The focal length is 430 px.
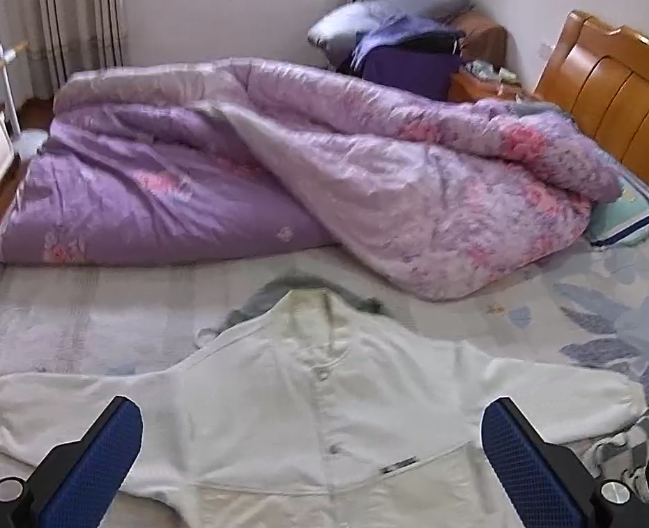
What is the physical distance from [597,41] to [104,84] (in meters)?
1.90

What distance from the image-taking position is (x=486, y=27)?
6.886 feet

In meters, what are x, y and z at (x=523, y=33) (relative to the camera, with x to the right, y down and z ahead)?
(1.121, -1.300, 1.960)

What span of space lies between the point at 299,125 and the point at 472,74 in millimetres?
1323

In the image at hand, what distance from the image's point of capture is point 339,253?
95.7 centimetres

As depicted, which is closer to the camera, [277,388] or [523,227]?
[277,388]

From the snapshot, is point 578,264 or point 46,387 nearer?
point 46,387

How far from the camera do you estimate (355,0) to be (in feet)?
8.71

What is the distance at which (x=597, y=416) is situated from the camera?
2.280 feet

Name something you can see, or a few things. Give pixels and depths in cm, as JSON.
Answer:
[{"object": "white button-front jacket", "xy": [333, 480], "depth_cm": 58.5}, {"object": "grey garment", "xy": [277, 297], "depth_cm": 83.3}, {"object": "rumpled purple quilt", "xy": [311, 174], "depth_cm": 91.5}]

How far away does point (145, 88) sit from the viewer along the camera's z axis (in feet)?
3.76

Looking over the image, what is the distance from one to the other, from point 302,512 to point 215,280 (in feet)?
1.62

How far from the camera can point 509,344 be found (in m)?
0.83

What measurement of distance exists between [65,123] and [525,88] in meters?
2.20

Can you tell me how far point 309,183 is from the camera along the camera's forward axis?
0.92 metres

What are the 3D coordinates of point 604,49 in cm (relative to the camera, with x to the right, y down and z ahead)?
(116.2, -89.8, 133.1)

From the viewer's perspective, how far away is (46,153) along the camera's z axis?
0.98 m

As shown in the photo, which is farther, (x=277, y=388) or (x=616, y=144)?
(x=616, y=144)
